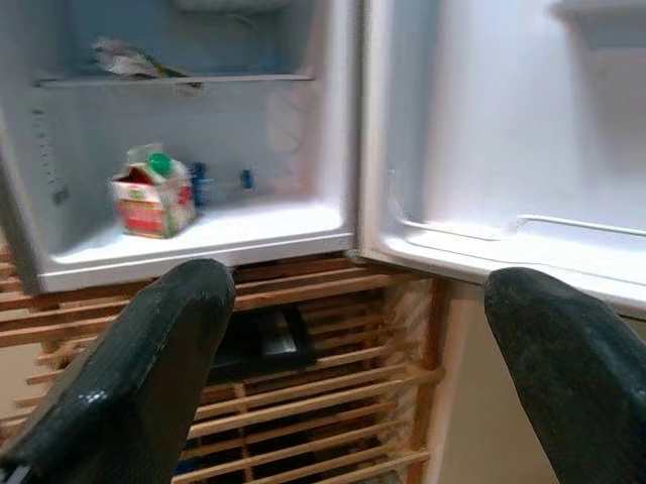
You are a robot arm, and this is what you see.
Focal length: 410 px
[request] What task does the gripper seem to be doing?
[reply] Reaching into an open fridge, perhaps to handle an item
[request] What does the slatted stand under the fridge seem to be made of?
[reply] Wood
[request] Could you estimate how far the green cap near (159, 163) is from the camera? A rough figure will do. Don't use digits.
[reply] Fifty-one centimetres
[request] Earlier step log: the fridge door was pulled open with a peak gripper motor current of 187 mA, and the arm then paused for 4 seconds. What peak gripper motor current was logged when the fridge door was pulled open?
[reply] The peak gripper motor current was 187 mA.
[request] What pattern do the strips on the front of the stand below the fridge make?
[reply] Parallel horizontal slats
